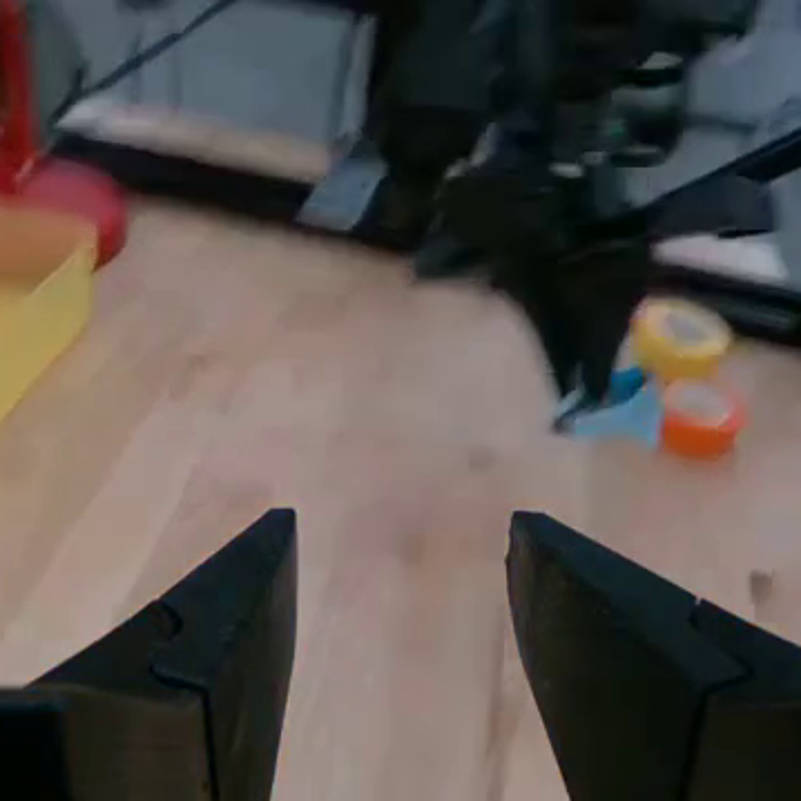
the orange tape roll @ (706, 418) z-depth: 48 centimeters.
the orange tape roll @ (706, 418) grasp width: 5 centimeters.
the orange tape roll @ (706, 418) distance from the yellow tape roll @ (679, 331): 7 centimeters.
